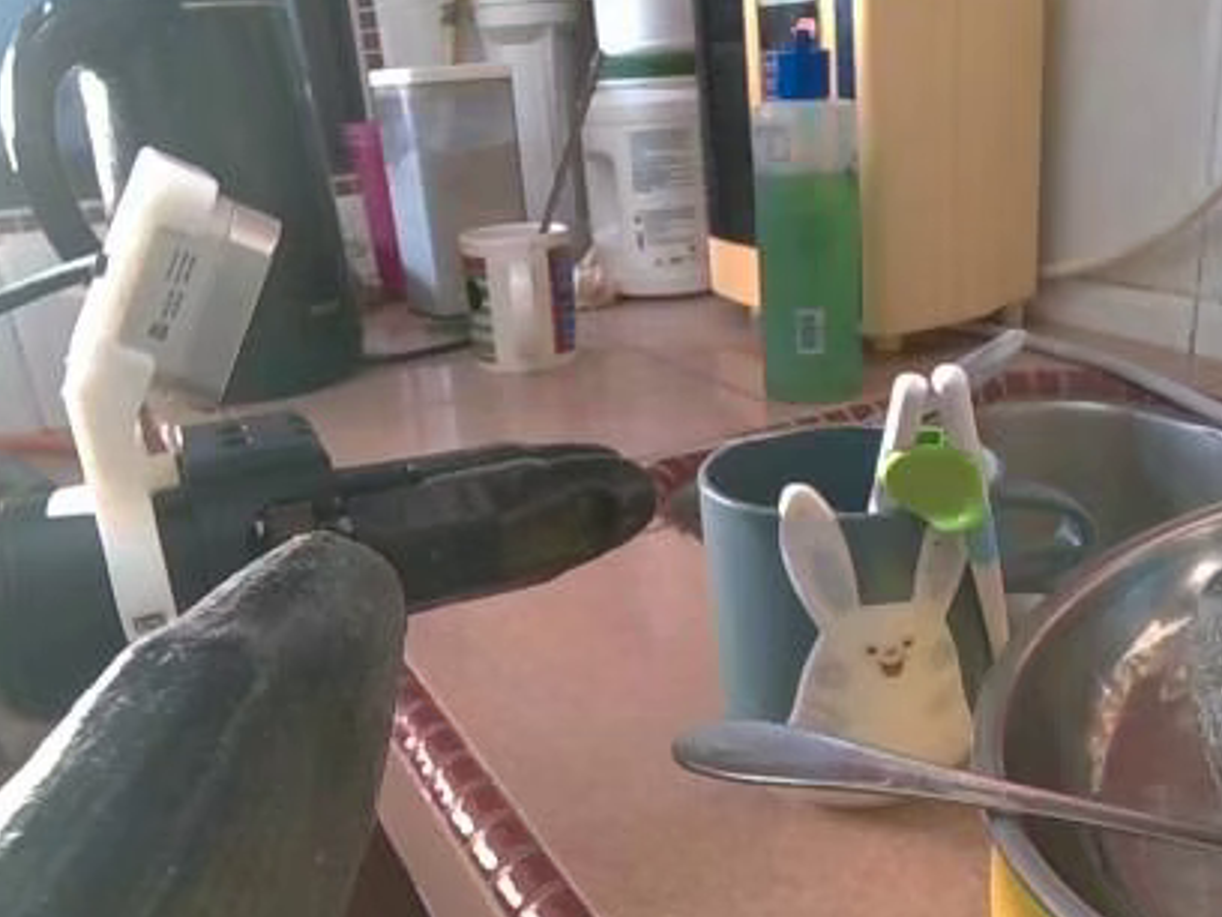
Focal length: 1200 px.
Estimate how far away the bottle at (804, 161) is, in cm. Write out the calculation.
True span ~ 21.2 cm
Endpoints: (798, 28), (817, 402)
Apparent span = sqrt((817 - 798)**2 + (402 - 28)**2) = 374 px
Distance = focal length * true span / apparent span = 1200 * 21.2 / 374 = 68.0 cm
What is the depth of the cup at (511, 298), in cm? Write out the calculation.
True span ~ 7.5 cm
Endpoints: (467, 304), (574, 291)
Apparent span = sqrt((574 - 467)**2 + (304 - 291)**2) = 108 px
Distance = focal length * true span / apparent span = 1200 * 7.5 / 108 = 83.3 cm
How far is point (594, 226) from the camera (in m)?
1.054
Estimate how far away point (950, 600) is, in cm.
31.5
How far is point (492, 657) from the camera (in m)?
0.448
